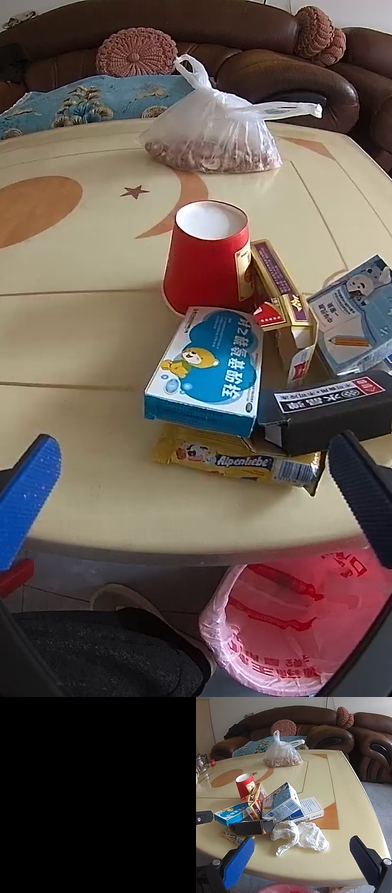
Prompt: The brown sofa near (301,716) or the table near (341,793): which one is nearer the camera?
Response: The table.

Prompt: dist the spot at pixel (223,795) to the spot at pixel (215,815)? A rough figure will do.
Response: 20 cm.

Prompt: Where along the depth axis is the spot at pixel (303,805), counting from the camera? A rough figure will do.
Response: 30 cm.

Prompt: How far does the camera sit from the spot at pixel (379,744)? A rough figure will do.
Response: 93 cm.

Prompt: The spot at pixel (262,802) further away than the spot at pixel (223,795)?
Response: No.

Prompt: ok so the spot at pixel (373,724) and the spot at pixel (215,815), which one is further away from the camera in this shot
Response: The spot at pixel (373,724).

